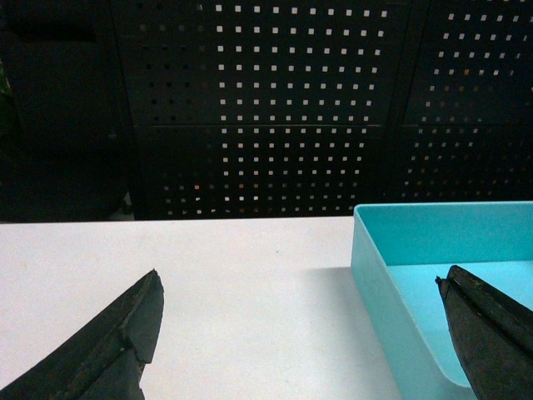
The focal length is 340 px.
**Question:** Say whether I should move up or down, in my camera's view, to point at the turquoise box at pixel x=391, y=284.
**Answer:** down

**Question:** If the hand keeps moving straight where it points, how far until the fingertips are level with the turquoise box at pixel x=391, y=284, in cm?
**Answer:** 16.5

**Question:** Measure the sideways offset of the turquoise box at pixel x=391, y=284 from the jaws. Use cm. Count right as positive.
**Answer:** 10.6

